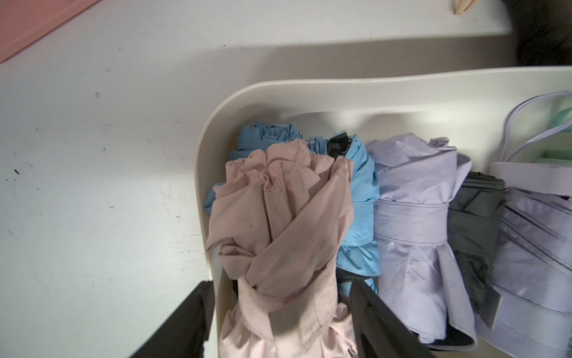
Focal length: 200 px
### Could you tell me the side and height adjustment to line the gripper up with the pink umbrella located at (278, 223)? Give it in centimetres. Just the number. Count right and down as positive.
-0.2, -2.3

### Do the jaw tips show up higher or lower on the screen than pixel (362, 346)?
higher

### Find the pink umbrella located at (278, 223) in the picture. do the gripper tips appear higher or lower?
lower

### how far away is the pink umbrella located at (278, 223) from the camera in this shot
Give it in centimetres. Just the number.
10.0

